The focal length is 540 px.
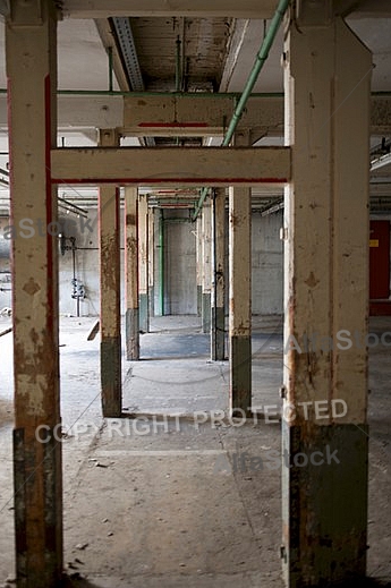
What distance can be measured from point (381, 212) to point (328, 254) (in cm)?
1269

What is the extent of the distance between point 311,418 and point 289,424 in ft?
0.31

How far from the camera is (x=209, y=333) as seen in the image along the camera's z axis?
35.7ft

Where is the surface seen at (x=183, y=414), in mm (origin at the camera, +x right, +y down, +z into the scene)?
(-120, 1152, 5186)

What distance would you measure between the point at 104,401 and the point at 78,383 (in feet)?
4.72

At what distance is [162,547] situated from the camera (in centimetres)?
276

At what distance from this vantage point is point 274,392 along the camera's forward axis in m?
6.02

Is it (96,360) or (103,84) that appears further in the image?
(96,360)

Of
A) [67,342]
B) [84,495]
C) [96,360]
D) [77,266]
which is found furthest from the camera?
[77,266]

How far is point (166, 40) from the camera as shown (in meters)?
4.08

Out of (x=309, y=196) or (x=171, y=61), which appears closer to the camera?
(x=309, y=196)

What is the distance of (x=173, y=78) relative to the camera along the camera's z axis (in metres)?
4.90

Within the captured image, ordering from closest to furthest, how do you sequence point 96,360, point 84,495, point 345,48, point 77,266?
point 345,48 < point 84,495 < point 96,360 < point 77,266

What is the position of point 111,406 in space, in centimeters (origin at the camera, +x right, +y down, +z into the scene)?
(-80, 107, 515)

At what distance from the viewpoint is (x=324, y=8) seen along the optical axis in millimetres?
2220

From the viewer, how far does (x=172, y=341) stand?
991 cm

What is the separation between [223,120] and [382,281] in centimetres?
1064

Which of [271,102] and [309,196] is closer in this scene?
[309,196]

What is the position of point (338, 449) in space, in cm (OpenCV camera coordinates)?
(62, 67, 235)

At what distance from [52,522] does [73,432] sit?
233 centimetres

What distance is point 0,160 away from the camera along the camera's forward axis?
8.02 metres

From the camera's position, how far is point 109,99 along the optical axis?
4.88 m

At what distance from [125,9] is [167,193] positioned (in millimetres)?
8331
